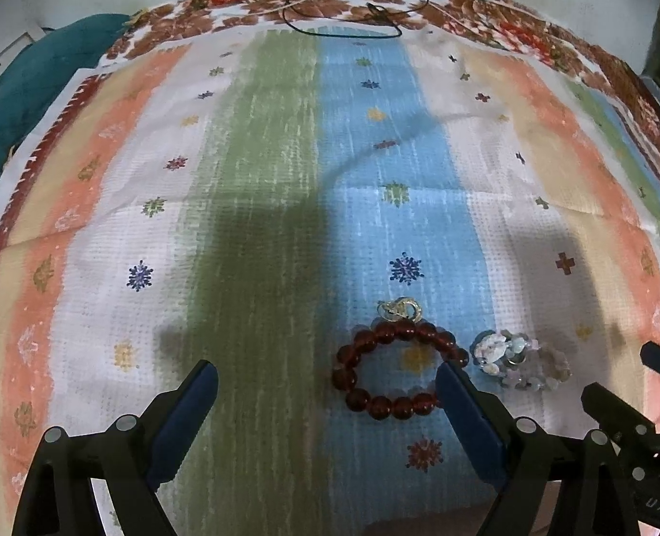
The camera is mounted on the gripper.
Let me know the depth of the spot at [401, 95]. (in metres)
Roughly 0.275m.
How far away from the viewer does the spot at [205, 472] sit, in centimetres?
Roughly 12.3cm.
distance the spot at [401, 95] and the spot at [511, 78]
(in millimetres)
Roughly 248mm.
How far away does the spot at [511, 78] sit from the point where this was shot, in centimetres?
Roughly 33.3cm.
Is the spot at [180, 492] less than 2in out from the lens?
No.
